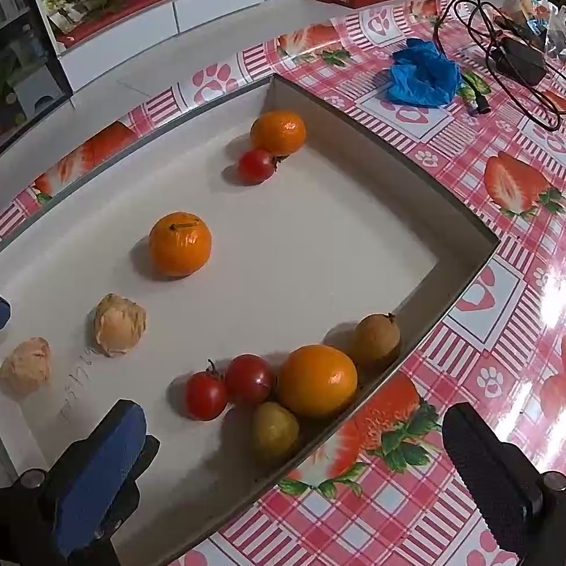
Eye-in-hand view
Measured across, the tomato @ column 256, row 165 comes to 0.03 meters.
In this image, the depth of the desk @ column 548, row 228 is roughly 0.23 meters.
